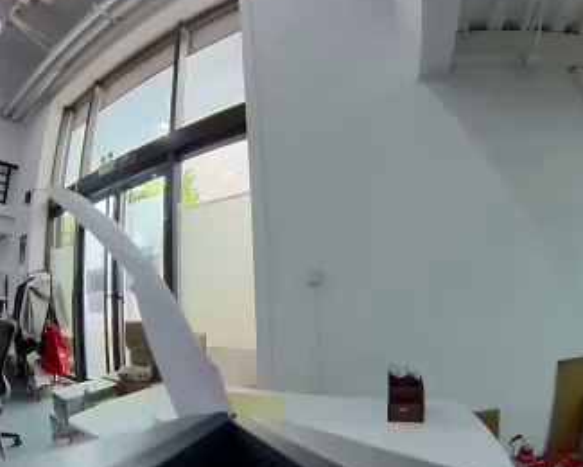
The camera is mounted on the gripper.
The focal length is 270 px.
The real-world distance between the surface at (350, 60) and the surface at (415, 347) is approximately 1.78 m.
Checking the surface at (210, 255) against the surface at (106, 128), the one with less depth is the surface at (210, 255).
The camera sees the surface at (381, 379) at a depth of 1.31 m.
In this image, the depth of the surface at (350, 60) is roughly 1.75 m.
The photo places the surface at (415, 347) at a depth of 1.30 m.
distance from the surface at (381, 379) to the surface at (210, 255) is roughly 1.54 m
The Euclidean distance from the surface at (239, 372) to the surface at (106, 128) measures 3.42 m.
The estimated depth of the surface at (4, 209) from the camera is 3.11 m.
